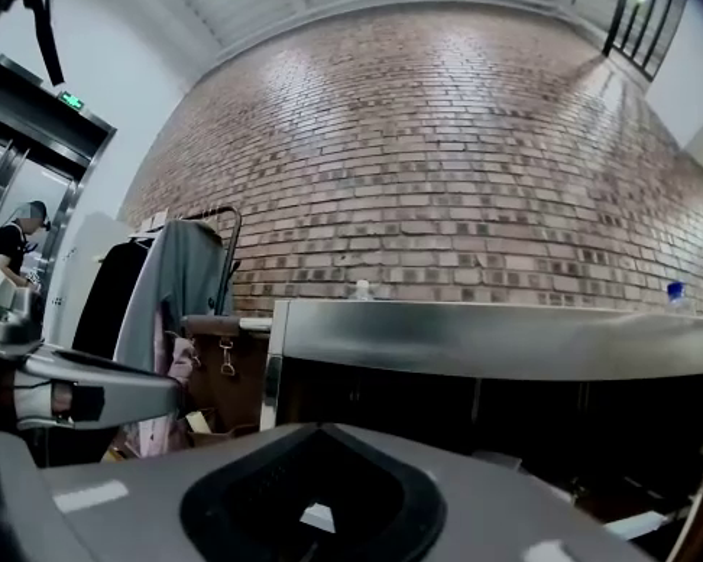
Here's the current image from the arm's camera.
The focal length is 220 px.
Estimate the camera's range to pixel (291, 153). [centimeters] Around 110.4 centimeters.
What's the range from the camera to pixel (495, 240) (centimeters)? The camera is 72.0 centimeters from pixel (495, 240).
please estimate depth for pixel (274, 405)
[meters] Around 0.248 meters.
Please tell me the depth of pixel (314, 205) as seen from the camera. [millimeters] The depth is 942 millimeters.
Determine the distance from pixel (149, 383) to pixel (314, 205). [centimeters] roughly 93.7 centimeters
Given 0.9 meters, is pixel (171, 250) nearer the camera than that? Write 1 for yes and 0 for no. 1
